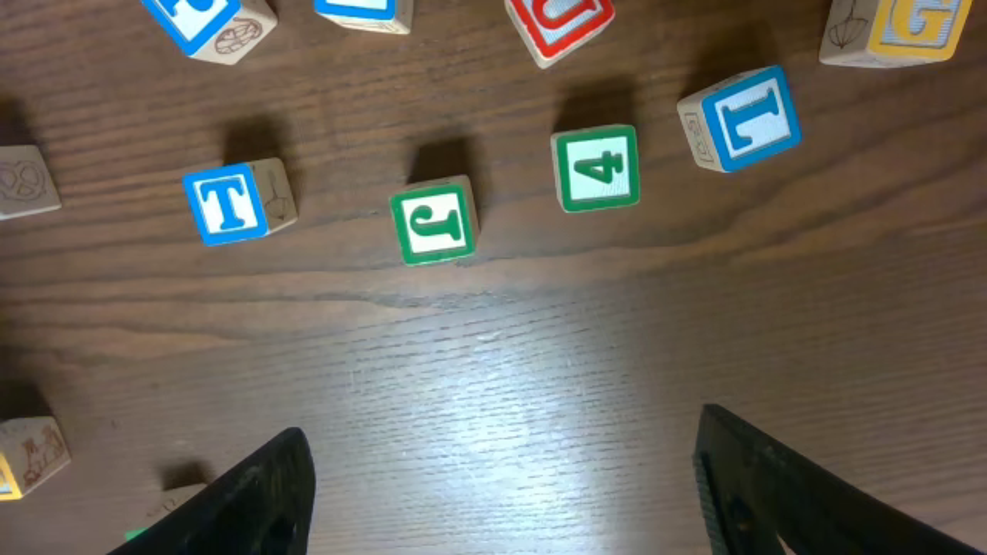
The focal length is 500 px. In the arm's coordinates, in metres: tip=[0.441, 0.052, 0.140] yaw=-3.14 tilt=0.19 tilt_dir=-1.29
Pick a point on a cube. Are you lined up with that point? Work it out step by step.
Cube: pixel (434, 210)
Going straight down, the gripper lands at: (506, 274)
Gap right in the image ≈ -0.029 m
Gap up in the image ≈ 0.033 m
Image right, in the arm's axes = (cos(yaw), sin(yaw)) = (cos(-3.14), sin(-3.14)) = (-1.000, -0.002)
Image up, in the arm's axes = (-sin(yaw), cos(yaw)) = (0.002, -1.000)
Move = gap right × image right + gap up × image up = -0.029 × (-1.000, -0.002) + 0.033 × (0.002, -1.000) = (0.029, -0.033) m
Target = tip + move = (0.441, 0.052) + (0.029, -0.033) = (0.470, 0.019) m
Length of the move = √(0.029² + (-0.033)²) = 0.044 m
Lined up (within 0.02 m)? 0.044 ≥ 0.02, so no
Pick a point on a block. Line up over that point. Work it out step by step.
Block: pixel (737, 116)
Going straight down, the gripper lands at: (506, 274)
Gap right in the image ≈ 0.084 m
Gap up in the image ≈ 0.070 m
Image right, in the arm's axes = (cos(yaw), sin(yaw)) = (cos(-3.14), sin(-3.14)) = (-1.000, -0.002)
Image up, in the arm's axes = (-sin(yaw), cos(yaw)) = (0.002, -1.000)
Move = gap right × image right + gap up × image up = 0.084 × (-1.000, -0.002) + 0.070 × (0.002, -1.000) = (-0.084, -0.070) m
Target = tip + move = (0.441, 0.052) + (-0.084, -0.070) = (0.357, -0.018) m
Length of the move = √((-0.084)² + (-0.070)²) = 0.109 m
Lined up to begin with (within 0.02 m)? 0.109 ≥ 0.02, so no
